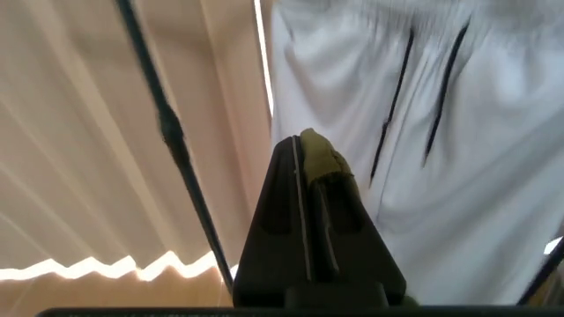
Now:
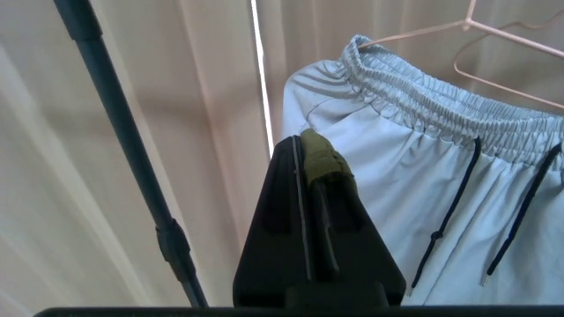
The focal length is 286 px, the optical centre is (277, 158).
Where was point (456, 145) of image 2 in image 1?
[399, 38]
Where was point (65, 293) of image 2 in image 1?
[91, 210]
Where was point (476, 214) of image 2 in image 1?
[412, 98]
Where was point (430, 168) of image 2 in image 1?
[382, 65]
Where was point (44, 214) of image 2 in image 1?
[72, 133]
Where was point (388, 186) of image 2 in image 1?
[352, 89]
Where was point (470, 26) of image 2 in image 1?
out of view
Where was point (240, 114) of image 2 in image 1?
[240, 44]
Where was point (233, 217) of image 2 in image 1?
[235, 146]
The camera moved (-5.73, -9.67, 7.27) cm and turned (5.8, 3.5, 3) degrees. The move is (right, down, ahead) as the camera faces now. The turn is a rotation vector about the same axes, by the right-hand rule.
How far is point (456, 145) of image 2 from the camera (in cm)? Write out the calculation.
Match in image 1: (399, 38)
Lens distortion: small
With the camera's turn undone = (399, 38) rotated by (-5.8, -3.5, -3) degrees = (370, 68)
Disparity in x = 370 − 456 = -86 px
Pixels from centre = 370 − 277 = 93 px
Depth = (focal length × move right − pixels from centre × move ahead) ÷ disparity = (286 × (-5.73) − 93 × 7.27) ÷ (-86) = (-1638.78 − 676.11) ÷ (-86) = -2314.89 ÷ (-86) = 26.9 cm
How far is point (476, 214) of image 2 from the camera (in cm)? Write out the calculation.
Match in image 1: (412, 98)
Lens distortion: small
With the camera's turn undone = (412, 98) rotated by (-5.8, -3.5, -3) degrees = (387, 123)
Disparity in y = 123 − 214 = -91 px
Pixels from centre = 123 − 158 = -35 px
Depth = (focal length × move down − pixels from centre × move ahead) ÷ disparity = (286 × (-9.67) − (-35) × 7.27) ÷ (-91) = (-2765.62 − (-254.45)) ÷ (-91) = -2511.17 ÷ (-91) = 27.6 cm
